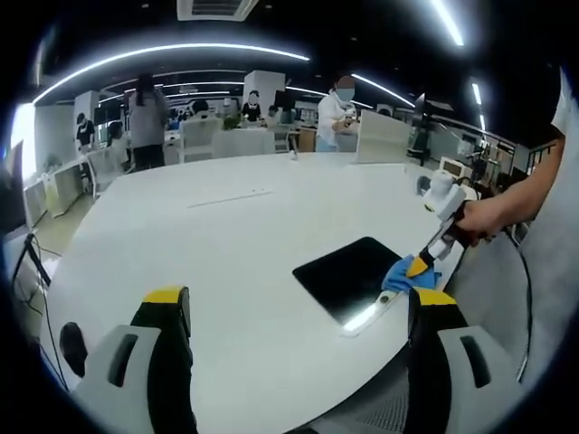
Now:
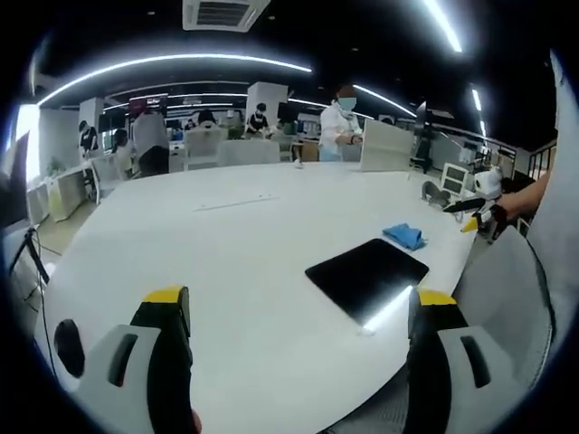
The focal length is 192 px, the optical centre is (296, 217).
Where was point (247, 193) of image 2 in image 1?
[241, 187]
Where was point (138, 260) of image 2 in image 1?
[136, 260]
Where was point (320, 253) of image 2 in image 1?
[310, 252]
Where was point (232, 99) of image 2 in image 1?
[229, 87]
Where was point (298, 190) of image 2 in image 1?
[292, 183]
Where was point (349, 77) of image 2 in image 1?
[347, 65]
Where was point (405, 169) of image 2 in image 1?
[402, 161]
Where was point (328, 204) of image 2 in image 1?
[321, 199]
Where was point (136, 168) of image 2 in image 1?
[132, 160]
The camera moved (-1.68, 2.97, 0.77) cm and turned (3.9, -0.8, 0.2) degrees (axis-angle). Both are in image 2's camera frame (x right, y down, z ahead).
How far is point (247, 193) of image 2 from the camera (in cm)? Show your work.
Same point in image 1: (241, 187)
Lens distortion: small
Corrected for the turn = (241, 187) rotated by (-3.9, 0.8, -0.2) degrees = (244, 201)
Disparity in y = 201 - 193 = 8 px, too small to triangulate
Depth ≈ 81.4 cm
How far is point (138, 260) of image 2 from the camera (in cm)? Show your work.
Same point in image 1: (136, 260)
Lens distortion: too large to triangulate
Depth ≈ 33.8 cm
